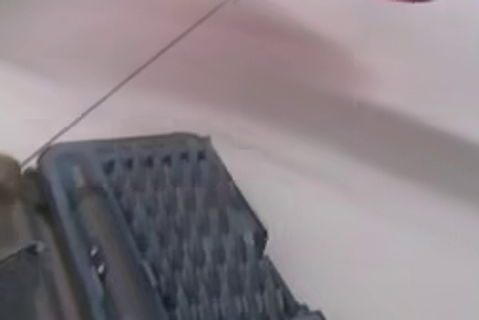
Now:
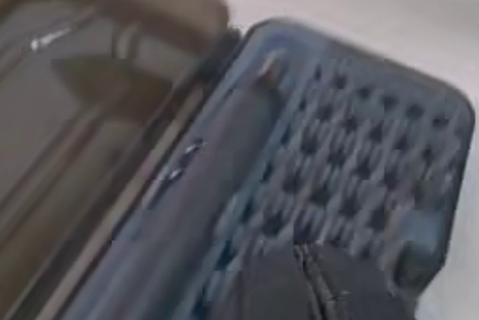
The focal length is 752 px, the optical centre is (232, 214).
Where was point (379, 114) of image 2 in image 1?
moved
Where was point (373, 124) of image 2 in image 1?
moved
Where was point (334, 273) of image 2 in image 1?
on the gripper
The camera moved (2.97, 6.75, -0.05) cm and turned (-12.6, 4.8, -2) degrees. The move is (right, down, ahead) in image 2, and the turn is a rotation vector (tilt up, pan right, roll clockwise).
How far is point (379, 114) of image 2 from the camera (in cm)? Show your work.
Match in image 1: it moved, so can't triangulate
Depth by eye ≈ 22.9 cm
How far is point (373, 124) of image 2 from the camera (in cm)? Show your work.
Match in image 1: it moved, so can't triangulate
Depth by eye ≈ 22.6 cm
